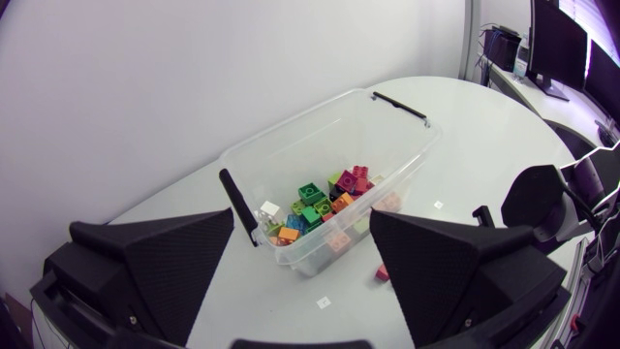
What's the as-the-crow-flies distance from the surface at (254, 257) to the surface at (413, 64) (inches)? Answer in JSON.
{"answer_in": 38.4}
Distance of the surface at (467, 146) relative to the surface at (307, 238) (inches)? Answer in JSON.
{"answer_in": 20.4}
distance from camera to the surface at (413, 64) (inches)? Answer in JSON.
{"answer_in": 33.2}
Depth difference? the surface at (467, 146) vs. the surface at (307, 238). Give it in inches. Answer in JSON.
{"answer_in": 10.5}
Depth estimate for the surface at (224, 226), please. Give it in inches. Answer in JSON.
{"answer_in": 3.6}
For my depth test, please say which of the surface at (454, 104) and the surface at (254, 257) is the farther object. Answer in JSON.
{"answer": "surface at (454, 104)"}
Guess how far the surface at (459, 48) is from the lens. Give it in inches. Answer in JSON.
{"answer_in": 39.8}
